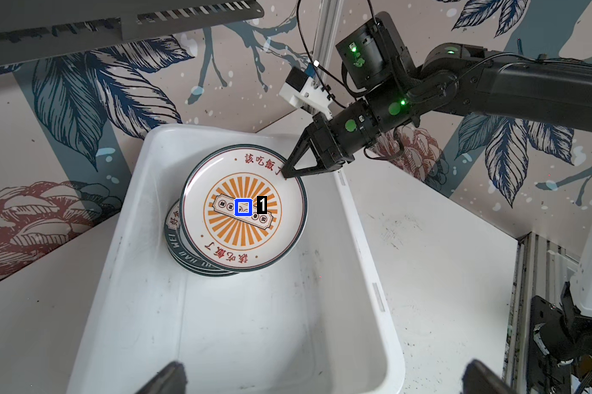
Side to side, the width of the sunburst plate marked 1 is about 162 mm.
